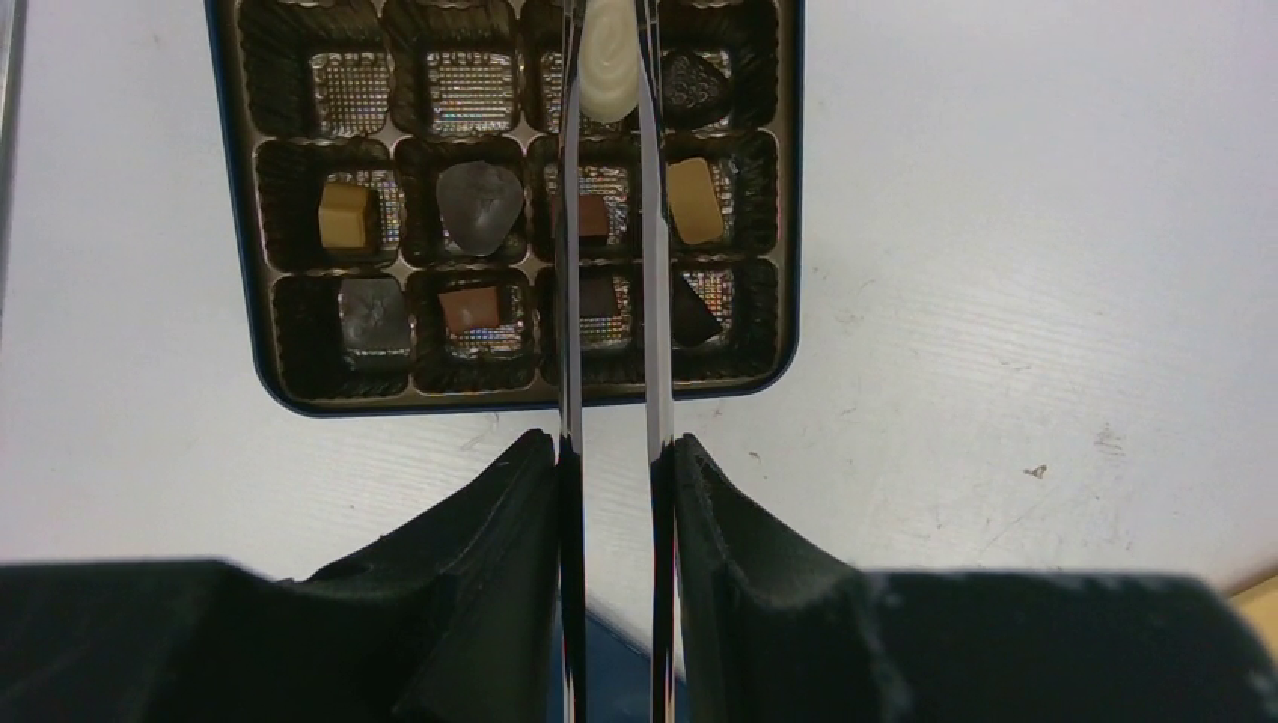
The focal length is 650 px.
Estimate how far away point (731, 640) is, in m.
0.046
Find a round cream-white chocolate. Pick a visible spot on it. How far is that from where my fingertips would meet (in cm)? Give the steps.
Where the fingertips would meet: at (612, 443), depth ≈ 14.9 cm
Round cream-white chocolate: at (609, 71), depth ≈ 14.7 cm
Ahead = object depth − fingertip depth = 14.7 − 14.9 = -0.2 cm
Right of the fingertips ≈ -0.1 cm
Down from the fingertips ≈ -8.4 cm
Straight-line distance = √(ahead² + right² + down²) = √((-0.2)² + (-0.1)² + (-8.4)²) = 8.4 cm
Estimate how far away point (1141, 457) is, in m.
0.315
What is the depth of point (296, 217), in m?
0.215
